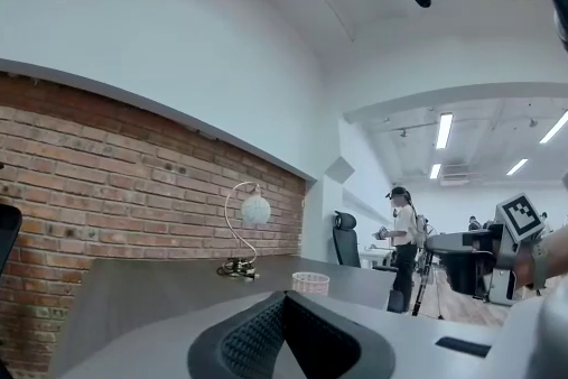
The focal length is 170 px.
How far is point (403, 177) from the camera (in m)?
5.338
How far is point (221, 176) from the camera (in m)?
0.956
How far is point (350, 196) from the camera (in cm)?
229.2
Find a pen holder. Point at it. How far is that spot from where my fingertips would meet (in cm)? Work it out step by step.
Where the fingertips would meet: at (294, 283), depth: about 11.0 cm
Pen holder: at (310, 283), depth: about 34.6 cm
Ahead = object depth - fingertip depth = 34.6 - 11.0 = 23.6 cm
Right of the fingertips: about 5.3 cm
Down from the fingertips: about 11.5 cm
Straight-line distance = sqrt(ahead^2 + right^2 + down^2) = sqrt(23.6^2 + 5.3^2 + 11.5^2) = 26.8 cm
